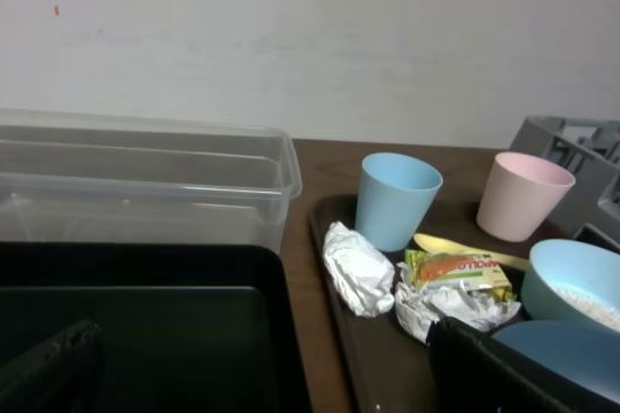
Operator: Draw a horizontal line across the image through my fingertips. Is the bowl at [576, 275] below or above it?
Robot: The bowl at [576, 275] appears above the fingertips in the image.
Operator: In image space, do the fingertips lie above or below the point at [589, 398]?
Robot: In the photo, the fingertips are above the point at [589, 398].
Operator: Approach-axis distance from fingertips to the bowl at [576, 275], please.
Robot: 21.5 centimetres forward.
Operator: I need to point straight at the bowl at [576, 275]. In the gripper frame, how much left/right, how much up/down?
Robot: You'd move 29.6 centimetres to the right and 13.9 centimetres down.
